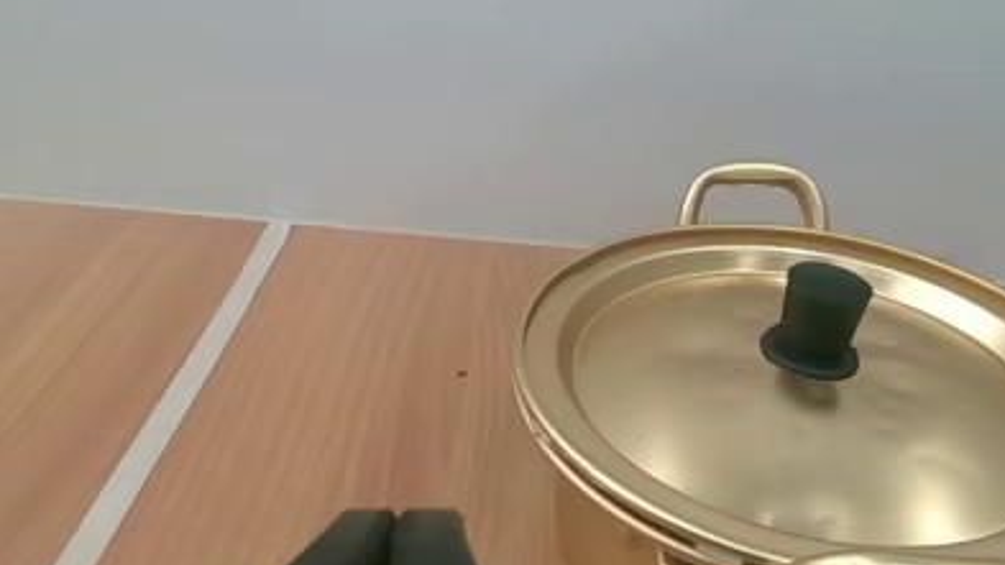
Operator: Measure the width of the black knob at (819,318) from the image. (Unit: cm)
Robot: Just about 2.1 centimeters.
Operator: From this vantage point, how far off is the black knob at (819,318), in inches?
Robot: Its depth is about 10.6 inches.
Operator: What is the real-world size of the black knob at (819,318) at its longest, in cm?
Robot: My estimate is 3.2 centimeters.
